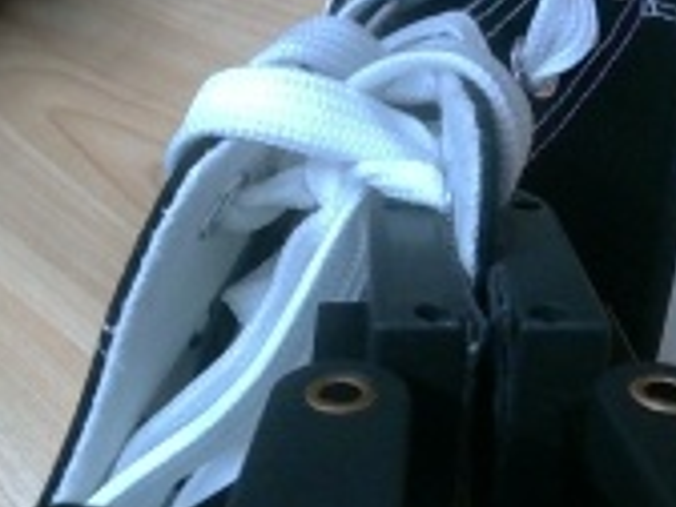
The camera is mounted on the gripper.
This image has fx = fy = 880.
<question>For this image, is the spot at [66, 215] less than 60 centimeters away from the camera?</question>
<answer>Yes</answer>
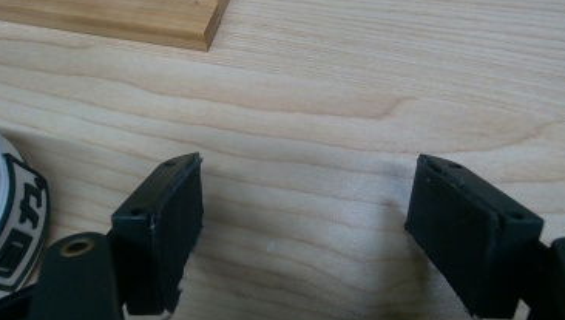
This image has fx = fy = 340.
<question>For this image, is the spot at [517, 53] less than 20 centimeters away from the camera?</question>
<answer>Yes</answer>
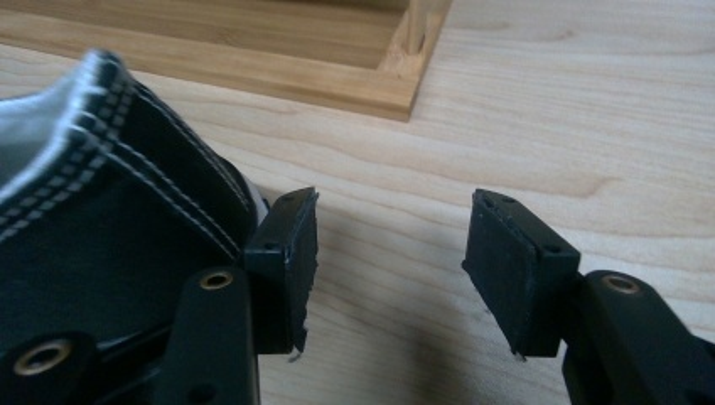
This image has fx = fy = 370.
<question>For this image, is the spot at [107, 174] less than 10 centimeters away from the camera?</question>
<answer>Yes</answer>
